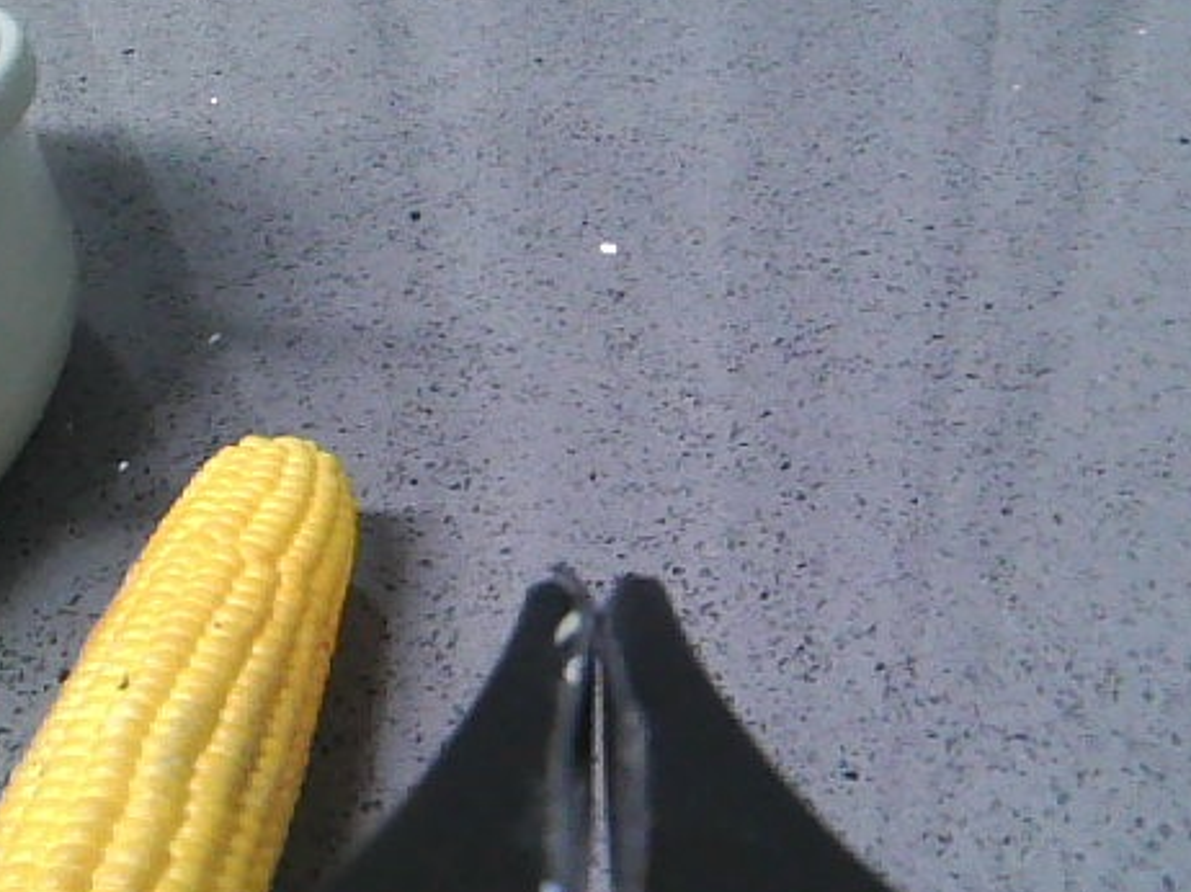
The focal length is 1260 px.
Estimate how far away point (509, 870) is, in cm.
7.1
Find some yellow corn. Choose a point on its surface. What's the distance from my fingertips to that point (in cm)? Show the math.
Where the fingertips would meet: at (600, 669), depth ≈ 11.7 cm
Yellow corn: at (127, 849), depth ≈ 19.9 cm
Ahead = object depth - fingertip depth = 19.9 - 11.7 = 8.2 cm
Right of the fingertips ≈ -7.3 cm
Down from the fingertips ≈ 5.0 cm
Distance = √(ahead² + right² + down²) = √(8.2² + (-7.3)² + 5.0²) = 12.1 cm
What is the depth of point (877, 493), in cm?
30.8
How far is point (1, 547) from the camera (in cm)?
31.2
